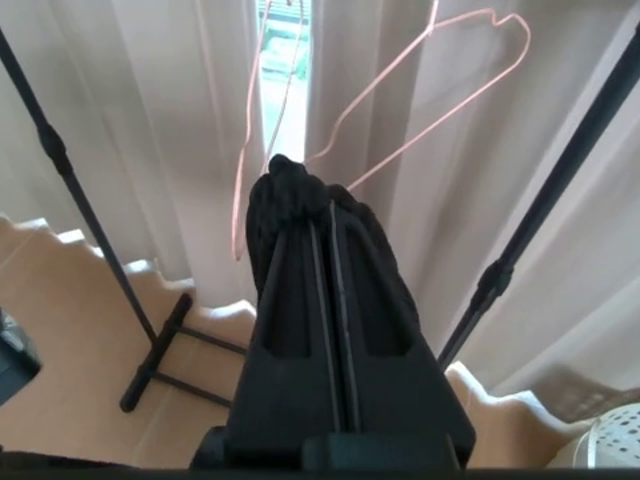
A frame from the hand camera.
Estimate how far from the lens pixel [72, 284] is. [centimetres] 152.6 centimetres
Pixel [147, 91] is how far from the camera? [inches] 31.1 inches
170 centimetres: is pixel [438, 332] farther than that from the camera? nope
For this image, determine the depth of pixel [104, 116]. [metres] 0.965 metres
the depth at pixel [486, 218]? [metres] 0.791 metres
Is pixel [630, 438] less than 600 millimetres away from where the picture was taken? nope
